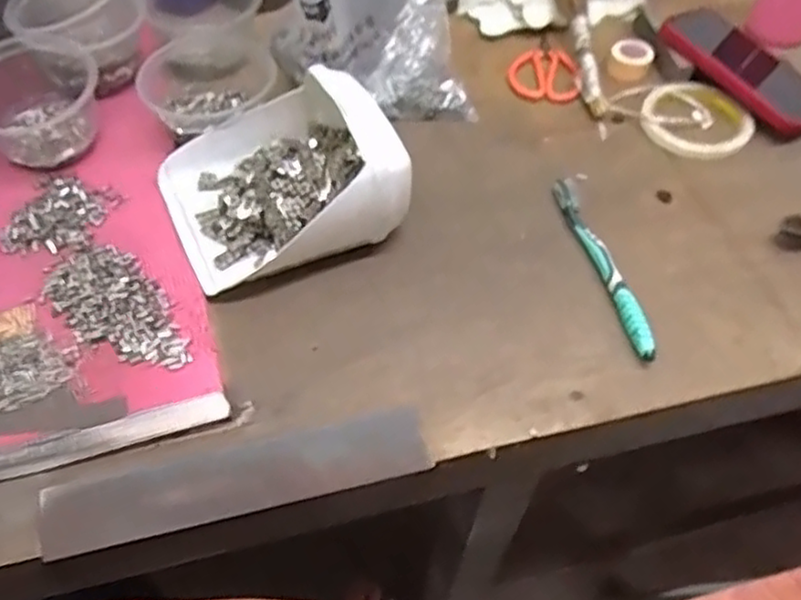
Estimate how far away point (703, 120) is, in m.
0.661
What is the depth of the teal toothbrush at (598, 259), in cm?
56.6
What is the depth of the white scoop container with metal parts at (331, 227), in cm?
56.9
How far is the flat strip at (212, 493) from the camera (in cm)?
46.8
